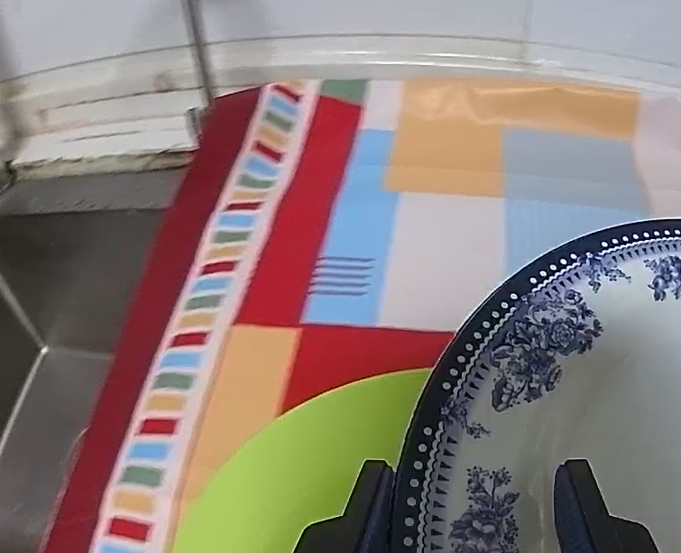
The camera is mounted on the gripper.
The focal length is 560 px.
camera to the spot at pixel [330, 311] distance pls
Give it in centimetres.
29.3 cm
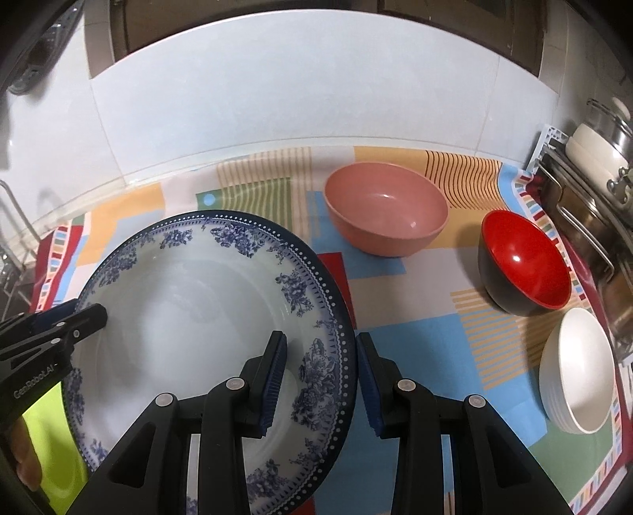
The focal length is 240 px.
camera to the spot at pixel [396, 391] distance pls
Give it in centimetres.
7.2 cm
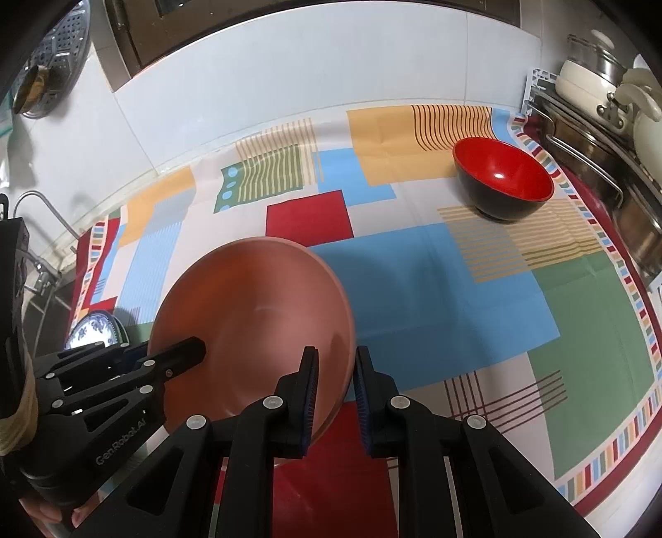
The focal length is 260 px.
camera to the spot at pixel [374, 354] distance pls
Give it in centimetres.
19.1 cm
